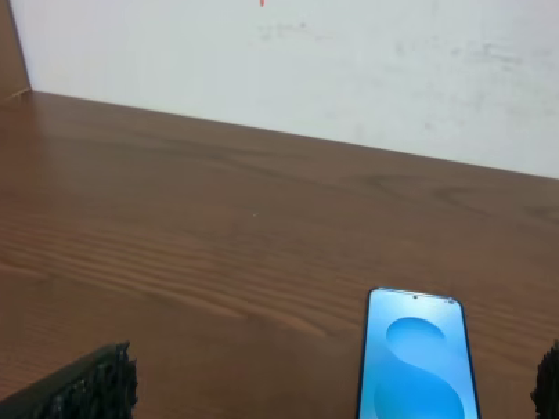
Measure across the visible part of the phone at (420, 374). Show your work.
Actual size ~ 7.5 cm
Endpoints: (361, 374), (472, 374)
Apparent size = 472 - 361 = 111 px
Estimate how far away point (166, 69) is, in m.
0.61
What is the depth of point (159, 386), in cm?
27.4
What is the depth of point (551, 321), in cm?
36.2
